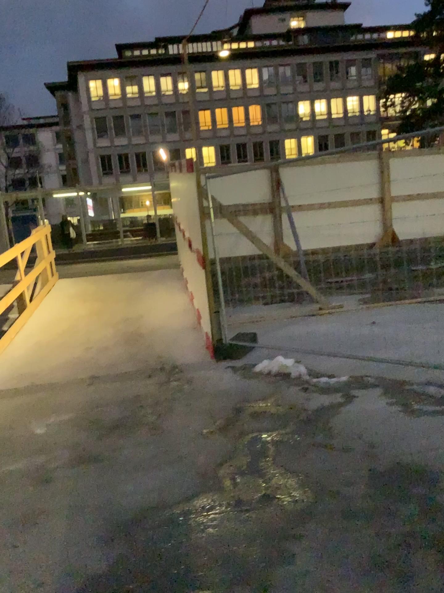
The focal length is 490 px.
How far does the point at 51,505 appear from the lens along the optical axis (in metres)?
2.76

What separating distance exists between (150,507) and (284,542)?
0.78 m

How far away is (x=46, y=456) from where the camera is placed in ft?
11.1

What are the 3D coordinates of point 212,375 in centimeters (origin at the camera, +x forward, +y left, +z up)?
(475, 8, -83)

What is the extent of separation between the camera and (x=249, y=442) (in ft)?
10.8

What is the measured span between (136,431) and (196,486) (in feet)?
3.24

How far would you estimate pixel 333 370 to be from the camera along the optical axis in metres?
4.50

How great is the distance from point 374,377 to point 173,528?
7.88ft

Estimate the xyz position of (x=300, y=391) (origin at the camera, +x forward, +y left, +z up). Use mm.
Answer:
(4133, -672, -855)

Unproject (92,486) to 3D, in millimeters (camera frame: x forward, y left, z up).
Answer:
(2916, 765, -1168)

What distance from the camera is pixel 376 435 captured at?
10.5ft

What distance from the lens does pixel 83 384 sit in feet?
15.9

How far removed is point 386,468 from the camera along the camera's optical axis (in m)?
2.79

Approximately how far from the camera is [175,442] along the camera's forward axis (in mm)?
3418

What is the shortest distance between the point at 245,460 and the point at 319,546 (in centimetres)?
90

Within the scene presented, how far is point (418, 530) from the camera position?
2.22 meters

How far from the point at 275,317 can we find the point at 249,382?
31.4 inches
